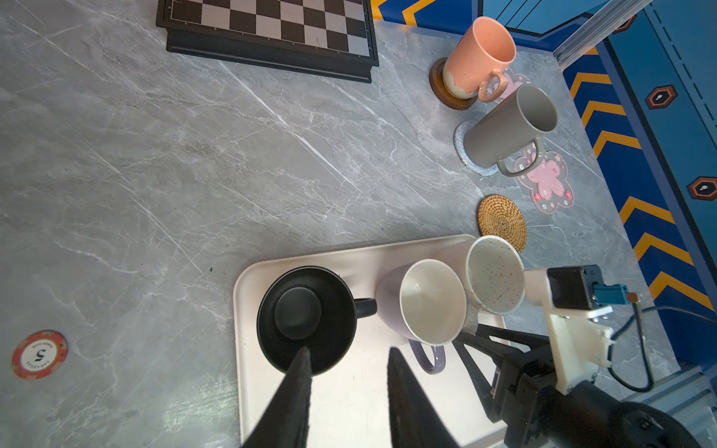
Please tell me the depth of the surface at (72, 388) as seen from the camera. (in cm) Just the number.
24.8
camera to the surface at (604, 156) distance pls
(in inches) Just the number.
25.0
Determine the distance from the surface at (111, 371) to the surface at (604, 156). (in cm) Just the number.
101.1
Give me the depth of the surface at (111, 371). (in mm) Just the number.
258
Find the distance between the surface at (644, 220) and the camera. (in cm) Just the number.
57.5
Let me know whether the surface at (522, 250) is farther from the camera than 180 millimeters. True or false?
True
